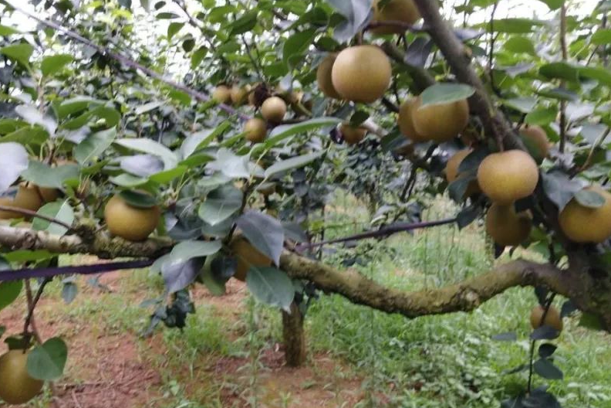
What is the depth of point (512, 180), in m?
0.71
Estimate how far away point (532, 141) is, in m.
0.83
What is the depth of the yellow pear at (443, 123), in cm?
71.7
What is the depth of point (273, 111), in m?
1.37
